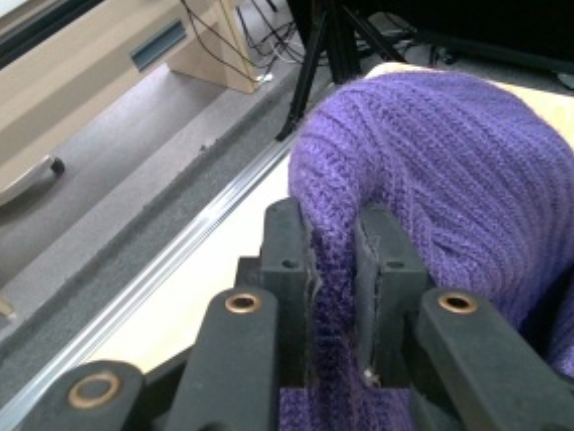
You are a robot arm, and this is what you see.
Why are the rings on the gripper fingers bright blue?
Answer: The rings on the gripper fingers are brass-coloured, not blue.
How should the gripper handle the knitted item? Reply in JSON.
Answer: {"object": "knitted item", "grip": "gentle but secure", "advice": "lift slowly and avoid snagging the yarn"}
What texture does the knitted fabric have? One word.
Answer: Ribbed
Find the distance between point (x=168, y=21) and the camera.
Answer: 132cm
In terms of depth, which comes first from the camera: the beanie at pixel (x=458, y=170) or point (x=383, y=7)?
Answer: The beanie at pixel (x=458, y=170)
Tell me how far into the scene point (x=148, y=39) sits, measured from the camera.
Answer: 130cm
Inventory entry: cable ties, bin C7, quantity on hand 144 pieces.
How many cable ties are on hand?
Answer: There are 144 pieces on hand.
